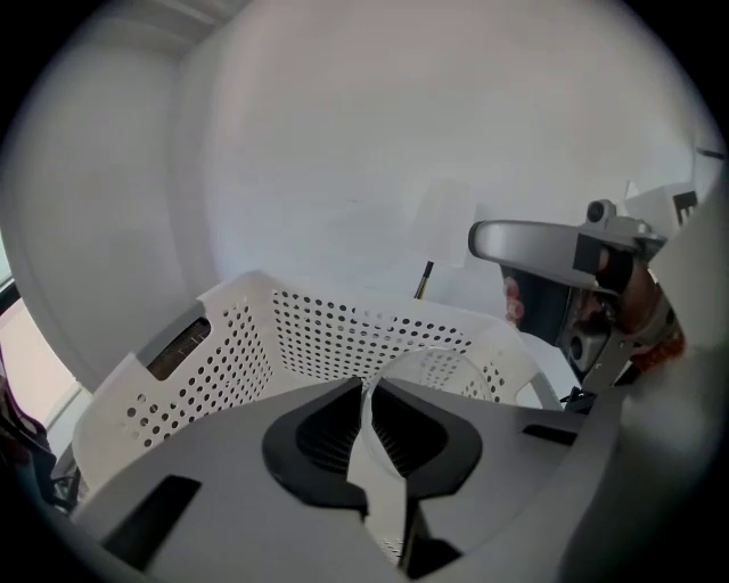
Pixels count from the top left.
- Please report the distance between the lens and the spot at [378, 264]. Reply in plain English.
- Close to 56.6 centimetres.
- how about the spot at [234, 289], is it farther than 9 centimetres from the camera
Write 1 for yes and 0 for no.
- 1
- Is it the spot at [366, 237] or the spot at [214, 256] that's farther from the camera? Reply in plain English.
- It would be the spot at [214, 256].
